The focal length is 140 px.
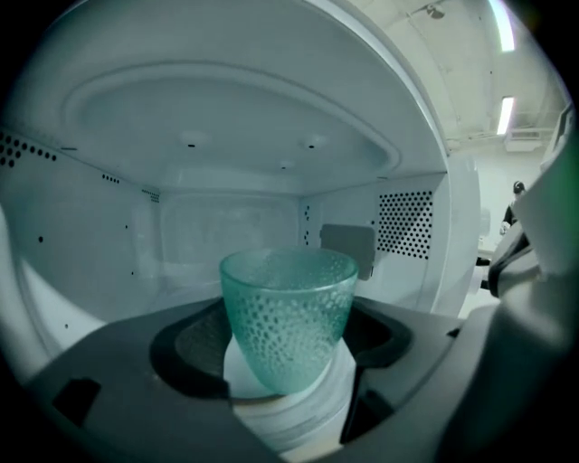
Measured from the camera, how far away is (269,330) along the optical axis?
0.051m

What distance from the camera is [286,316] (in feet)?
0.157

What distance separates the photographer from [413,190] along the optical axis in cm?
17.3

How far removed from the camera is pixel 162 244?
0.193m

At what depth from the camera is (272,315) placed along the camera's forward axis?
0.158ft

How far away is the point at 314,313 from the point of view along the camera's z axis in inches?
1.95

